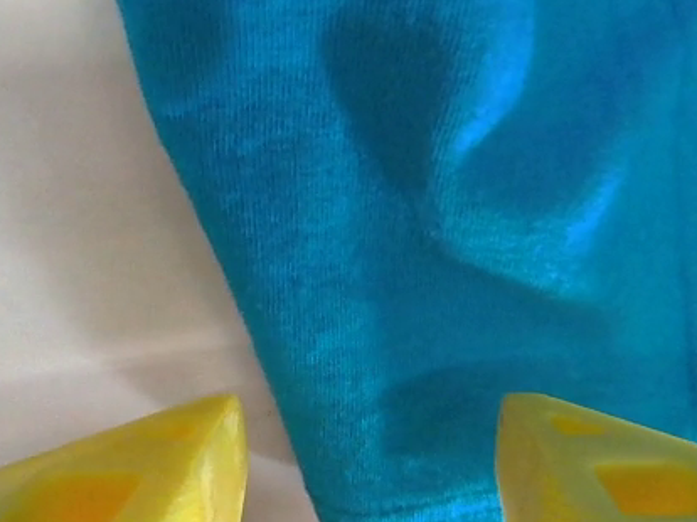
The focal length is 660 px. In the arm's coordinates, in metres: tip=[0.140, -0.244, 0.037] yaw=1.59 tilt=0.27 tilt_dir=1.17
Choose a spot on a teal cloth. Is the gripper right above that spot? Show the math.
Teal cloth: pixel (517, 63)
Where the gripper would land: (359, 392)
Error right in the picture: about 0.022 m
Error up in the picture: about 0.048 m
Picture right, in the arm's axes = (cos(yaw), sin(yaw)) = (cos(1.59), sin(1.59)) = (-0.019, 1.000)
Picture up, in the arm's axes = (-sin(yaw), cos(yaw)) = (-1.000, -0.019)
Move = error right * picture right + error up * picture up = 0.022 * (-0.019, 1.000) + 0.048 * (-1.000, -0.019) = (-0.048, 0.021) m
Target = tip + move = (0.140, -0.244) + (-0.048, 0.021) = (0.092, -0.223) m
Length of the move = sqrt((-0.048)^2 + 0.021^2) = 0.052 m
Lined up (within 0.02 m)? 0.052 >= 0.02, so no
